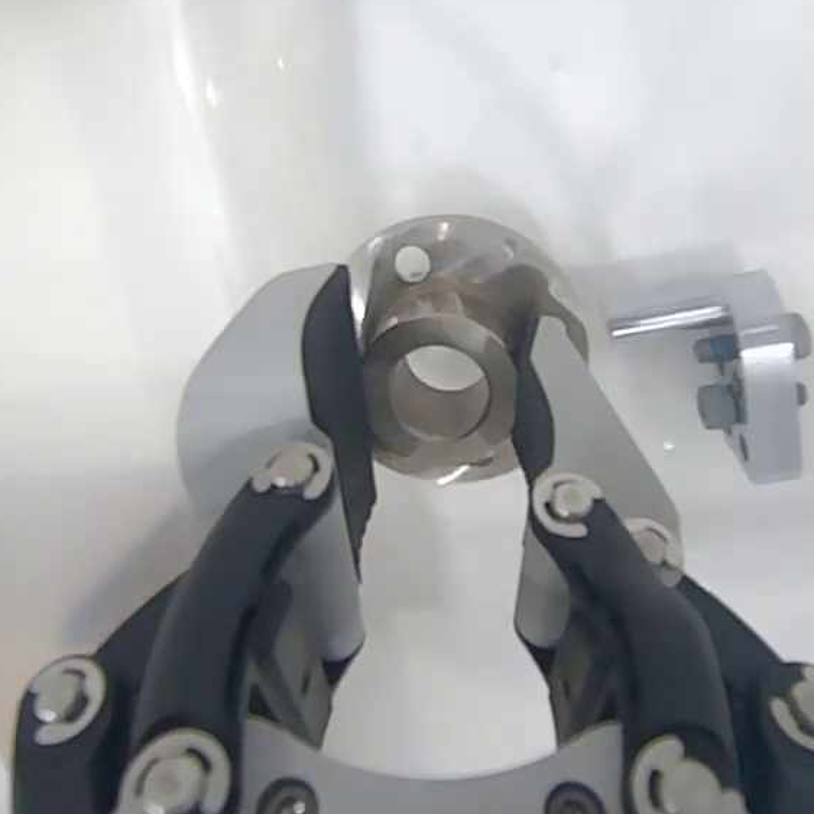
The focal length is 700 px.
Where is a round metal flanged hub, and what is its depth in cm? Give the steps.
Location: (444, 295)
Endpoints: (458, 216), (489, 475)
Apparent size = √((489 − 458)² + (475 − 216)²) = 261 px
Real size ≈ 5.1 cm
Depth = focal length × real size / apparent size = 700 × 5.1 / 261 = 13.7 cm
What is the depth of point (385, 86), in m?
0.15
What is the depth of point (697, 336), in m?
0.15
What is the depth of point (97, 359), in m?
0.12
